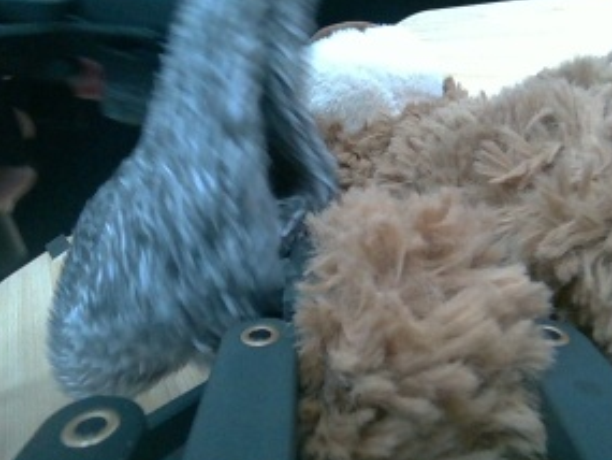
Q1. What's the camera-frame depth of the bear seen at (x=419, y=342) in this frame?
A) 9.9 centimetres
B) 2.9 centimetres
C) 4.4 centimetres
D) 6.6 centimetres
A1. D

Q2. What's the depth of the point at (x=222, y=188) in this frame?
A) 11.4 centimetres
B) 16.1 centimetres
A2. A

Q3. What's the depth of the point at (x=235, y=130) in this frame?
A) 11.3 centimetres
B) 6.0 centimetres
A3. A

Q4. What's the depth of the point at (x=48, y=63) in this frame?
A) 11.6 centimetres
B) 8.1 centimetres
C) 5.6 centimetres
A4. A

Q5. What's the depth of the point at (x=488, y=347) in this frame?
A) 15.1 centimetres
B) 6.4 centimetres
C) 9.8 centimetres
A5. B

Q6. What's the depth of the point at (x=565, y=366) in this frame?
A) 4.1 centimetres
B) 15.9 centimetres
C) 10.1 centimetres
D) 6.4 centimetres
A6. D

